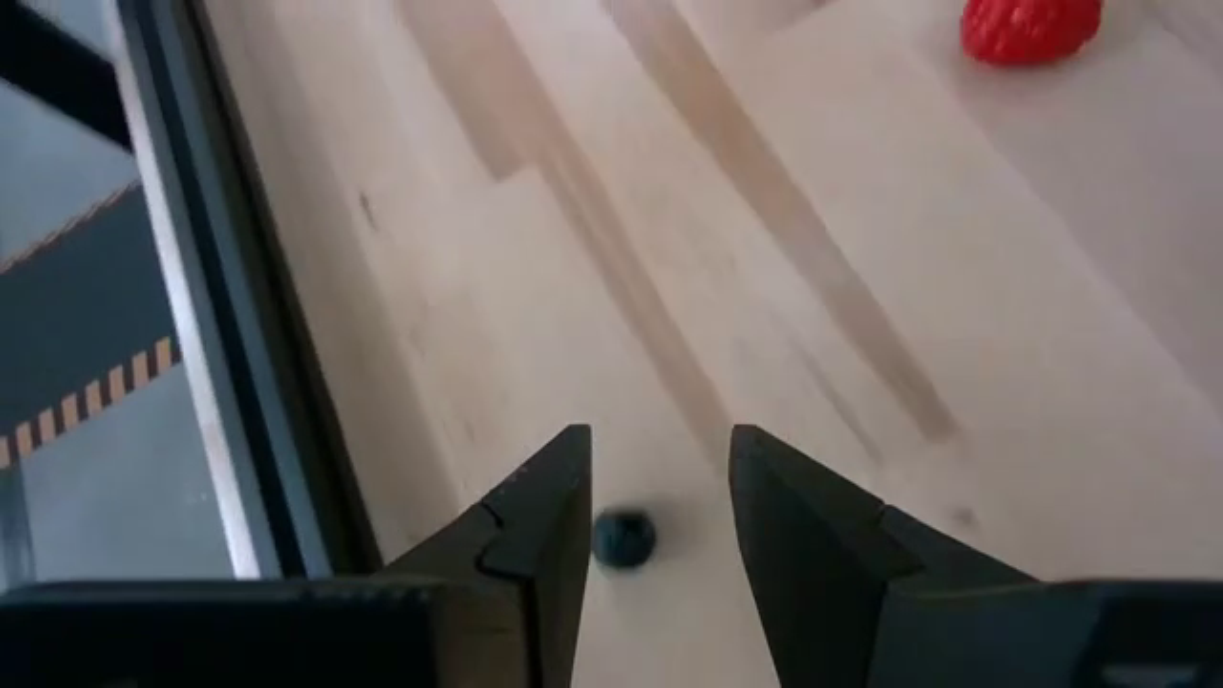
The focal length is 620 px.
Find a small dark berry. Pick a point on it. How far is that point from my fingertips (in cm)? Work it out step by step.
Where the fingertips would meet: at (673, 457), depth ≈ 11.0 cm
Small dark berry: at (625, 539), depth ≈ 13.7 cm
Forward = object depth − fingertip depth = 13.7 − 11.0 = 2.7 cm
Right of the fingertips ≈ -0.8 cm
Down from the fingertips ≈ 2.3 cm
Straight-line distance = √(forward² + right² + down²) = √(2.7² + (-0.8)² + 2.3²) = 3.6 cm
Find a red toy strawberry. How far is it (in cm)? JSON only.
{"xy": [1030, 29], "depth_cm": 13.9}
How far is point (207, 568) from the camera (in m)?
1.190
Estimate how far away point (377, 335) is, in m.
0.177
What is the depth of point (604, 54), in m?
0.181
